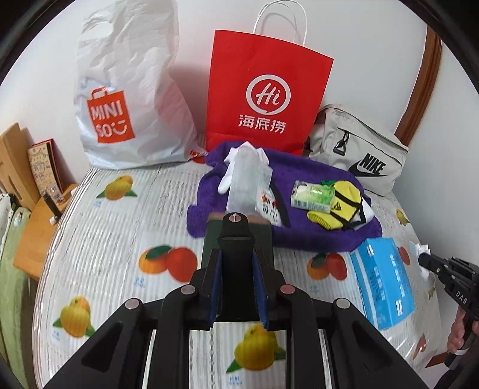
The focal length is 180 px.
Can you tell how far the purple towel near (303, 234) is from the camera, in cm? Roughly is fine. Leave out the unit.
25
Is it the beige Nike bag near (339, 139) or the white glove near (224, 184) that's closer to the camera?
white glove
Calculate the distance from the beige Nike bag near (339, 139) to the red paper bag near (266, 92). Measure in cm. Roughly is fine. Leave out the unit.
22
